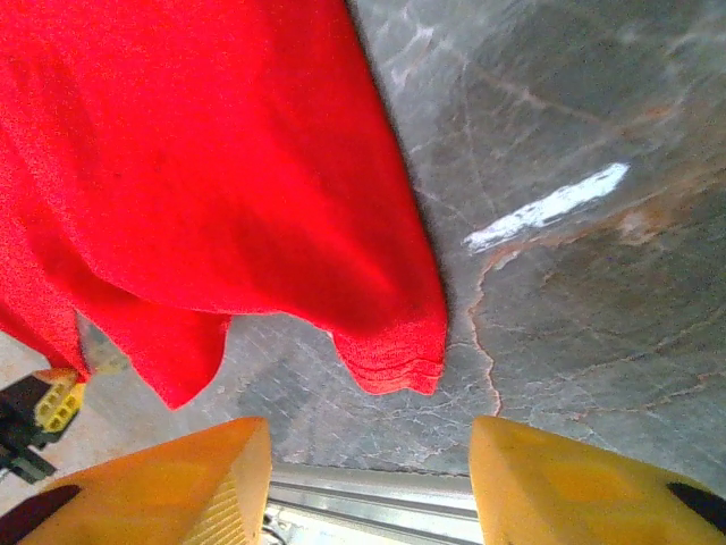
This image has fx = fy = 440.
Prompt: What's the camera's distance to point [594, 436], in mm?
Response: The distance between the lens and point [594, 436] is 111 millimeters.

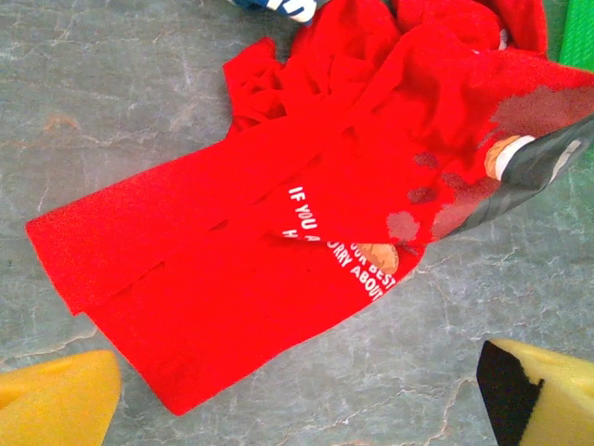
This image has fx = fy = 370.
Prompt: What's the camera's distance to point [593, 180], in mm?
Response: The distance between the lens and point [593, 180] is 363 millimeters.

